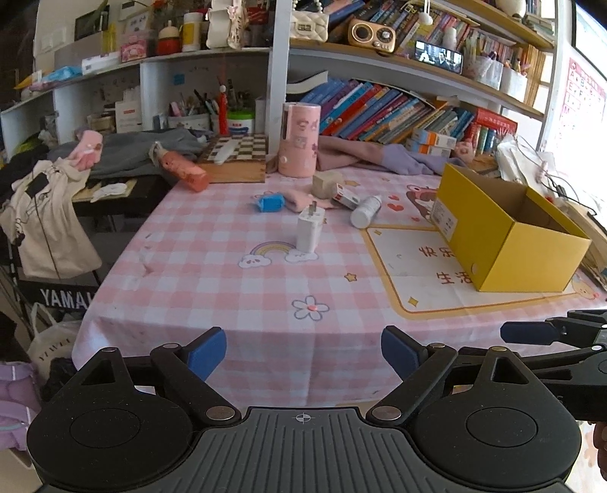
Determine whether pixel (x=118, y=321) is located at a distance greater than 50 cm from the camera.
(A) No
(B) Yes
(A)
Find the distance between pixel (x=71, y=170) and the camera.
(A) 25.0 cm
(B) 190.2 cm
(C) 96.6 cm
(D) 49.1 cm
(D)
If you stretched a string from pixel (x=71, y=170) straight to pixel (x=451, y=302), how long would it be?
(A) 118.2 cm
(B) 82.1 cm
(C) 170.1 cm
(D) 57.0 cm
(B)
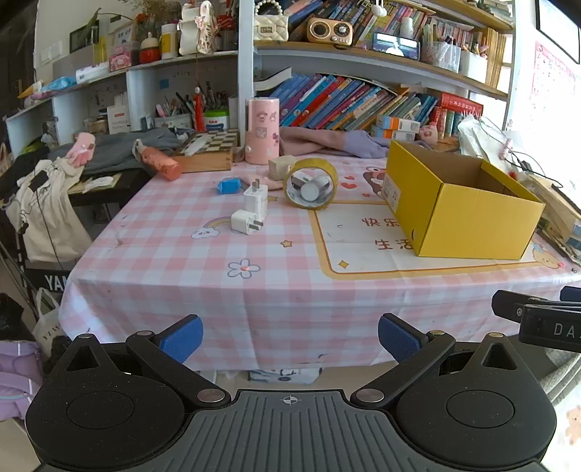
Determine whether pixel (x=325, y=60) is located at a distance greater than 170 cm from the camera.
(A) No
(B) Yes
(A)
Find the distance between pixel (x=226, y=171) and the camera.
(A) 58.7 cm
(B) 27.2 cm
(A)
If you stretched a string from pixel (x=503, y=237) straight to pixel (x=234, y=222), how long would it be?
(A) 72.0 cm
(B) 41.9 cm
(B)
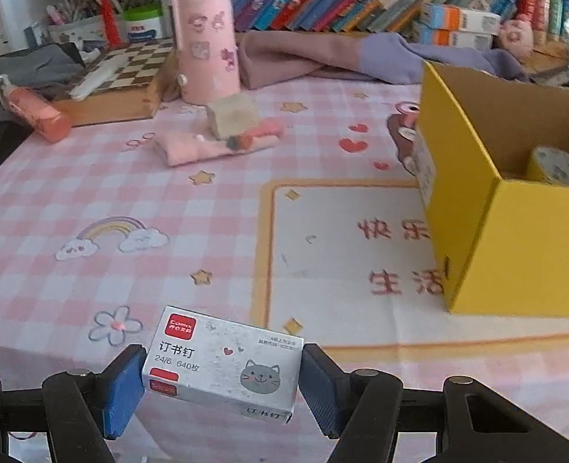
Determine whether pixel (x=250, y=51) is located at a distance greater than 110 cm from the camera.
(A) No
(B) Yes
(A)
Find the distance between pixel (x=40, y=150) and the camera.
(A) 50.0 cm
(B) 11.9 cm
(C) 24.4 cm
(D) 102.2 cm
(A)
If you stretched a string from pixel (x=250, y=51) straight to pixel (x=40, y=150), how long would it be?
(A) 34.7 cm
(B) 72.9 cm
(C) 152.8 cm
(A)
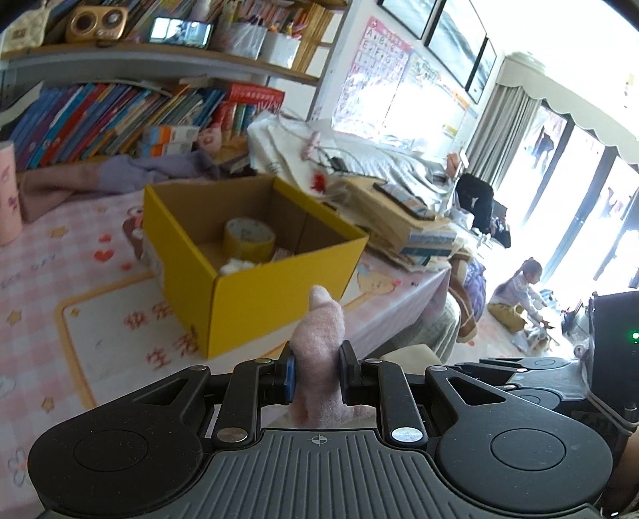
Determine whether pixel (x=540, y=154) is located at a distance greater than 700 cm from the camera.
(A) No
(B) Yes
(A)
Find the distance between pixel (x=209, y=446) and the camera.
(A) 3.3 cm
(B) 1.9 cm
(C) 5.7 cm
(C)
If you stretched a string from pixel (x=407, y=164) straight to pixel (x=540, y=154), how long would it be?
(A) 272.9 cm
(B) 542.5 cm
(A)
